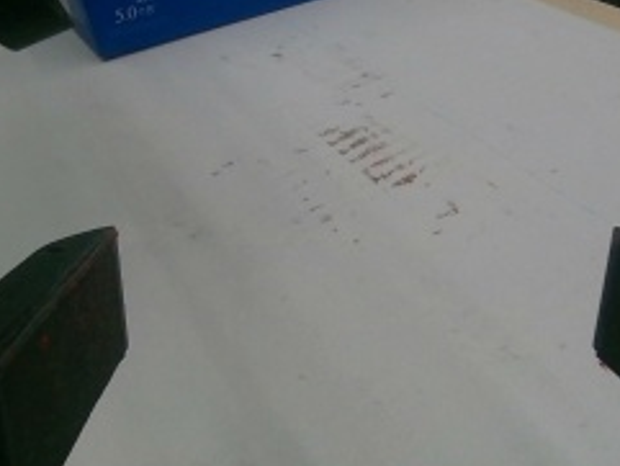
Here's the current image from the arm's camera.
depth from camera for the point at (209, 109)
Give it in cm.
Around 44.8 cm
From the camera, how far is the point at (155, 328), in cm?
Around 29.8 cm
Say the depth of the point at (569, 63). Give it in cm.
Around 46.7 cm
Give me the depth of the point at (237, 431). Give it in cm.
Around 25.3 cm
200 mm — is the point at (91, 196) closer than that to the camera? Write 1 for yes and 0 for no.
0
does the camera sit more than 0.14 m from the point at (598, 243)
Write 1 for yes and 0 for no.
1
